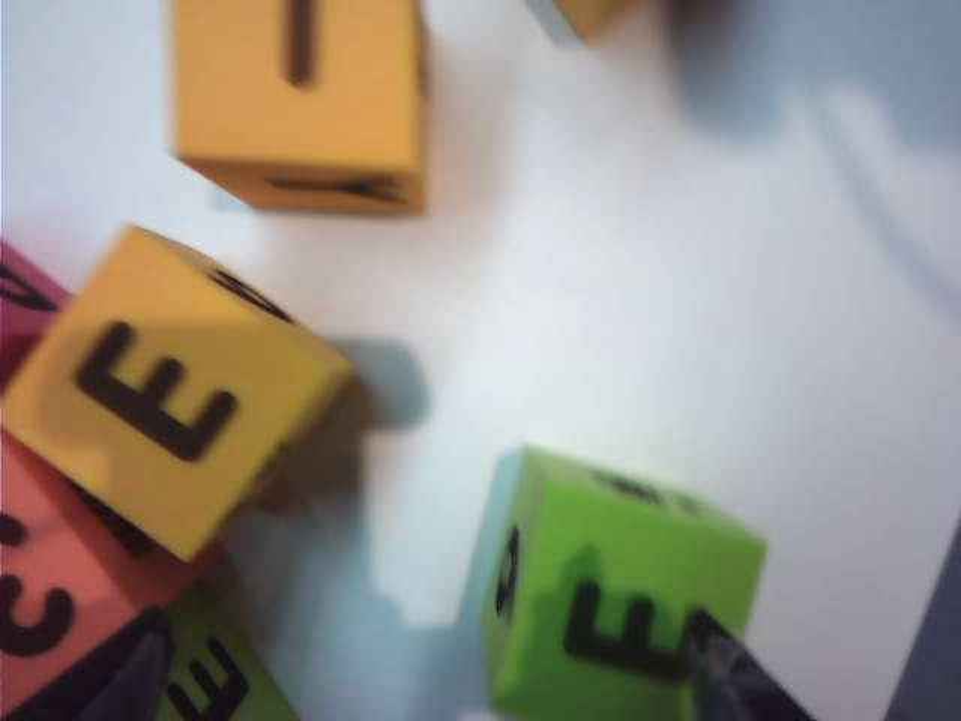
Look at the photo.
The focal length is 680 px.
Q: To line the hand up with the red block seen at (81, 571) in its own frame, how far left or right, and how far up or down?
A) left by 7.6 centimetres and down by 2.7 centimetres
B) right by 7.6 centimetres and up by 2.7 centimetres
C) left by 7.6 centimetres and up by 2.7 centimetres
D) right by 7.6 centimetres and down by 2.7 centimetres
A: A)
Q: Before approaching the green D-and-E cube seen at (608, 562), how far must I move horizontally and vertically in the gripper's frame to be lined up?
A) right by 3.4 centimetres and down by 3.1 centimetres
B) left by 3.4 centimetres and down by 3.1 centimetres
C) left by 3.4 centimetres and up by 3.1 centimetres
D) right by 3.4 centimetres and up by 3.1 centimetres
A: A)
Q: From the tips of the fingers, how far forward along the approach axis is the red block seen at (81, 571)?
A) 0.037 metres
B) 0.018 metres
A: A)
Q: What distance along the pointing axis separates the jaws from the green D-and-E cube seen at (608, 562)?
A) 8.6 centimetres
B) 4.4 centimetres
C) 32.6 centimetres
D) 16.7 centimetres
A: B)
